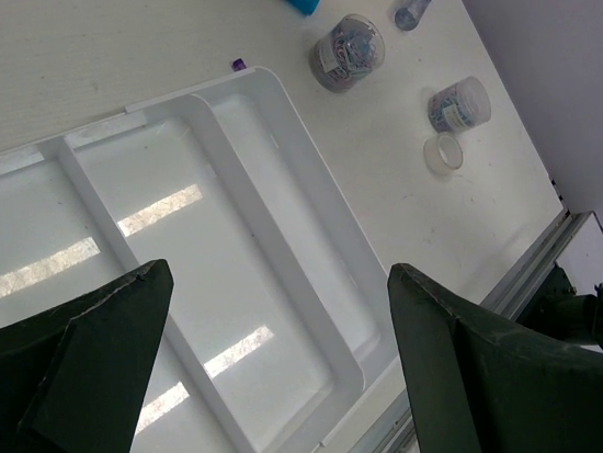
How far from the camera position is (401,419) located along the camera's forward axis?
1.338 ft

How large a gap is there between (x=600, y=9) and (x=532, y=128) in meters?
0.20

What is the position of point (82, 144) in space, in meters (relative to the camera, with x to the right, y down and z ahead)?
(-0.147, -0.055, 0.284)

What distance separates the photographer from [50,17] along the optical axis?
305 millimetres

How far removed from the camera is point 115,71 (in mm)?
323

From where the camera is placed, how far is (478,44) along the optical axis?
2.223 ft

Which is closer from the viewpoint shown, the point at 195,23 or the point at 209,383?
the point at 209,383

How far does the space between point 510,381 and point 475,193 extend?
0.54m

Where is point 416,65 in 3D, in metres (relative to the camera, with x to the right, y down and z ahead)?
(0.150, -0.211, 0.561)

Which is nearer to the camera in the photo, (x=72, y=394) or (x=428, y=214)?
(x=72, y=394)

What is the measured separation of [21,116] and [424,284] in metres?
0.29

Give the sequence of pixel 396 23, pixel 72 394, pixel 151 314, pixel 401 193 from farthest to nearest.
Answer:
pixel 396 23 > pixel 401 193 > pixel 151 314 > pixel 72 394

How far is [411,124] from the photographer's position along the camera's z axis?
1.716ft

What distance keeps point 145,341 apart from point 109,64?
10.65 inches

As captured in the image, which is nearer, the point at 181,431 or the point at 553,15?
the point at 181,431

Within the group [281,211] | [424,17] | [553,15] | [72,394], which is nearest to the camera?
[72,394]

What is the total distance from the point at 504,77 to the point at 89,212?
716 millimetres

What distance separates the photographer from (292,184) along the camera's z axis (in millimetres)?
390

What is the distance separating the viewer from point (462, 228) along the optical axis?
53.0 centimetres

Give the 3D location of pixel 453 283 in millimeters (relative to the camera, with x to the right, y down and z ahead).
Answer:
(173, 65, 493)

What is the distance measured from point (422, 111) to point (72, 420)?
1.746 ft

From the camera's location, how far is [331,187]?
1.217 feet

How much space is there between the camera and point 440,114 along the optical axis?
537mm
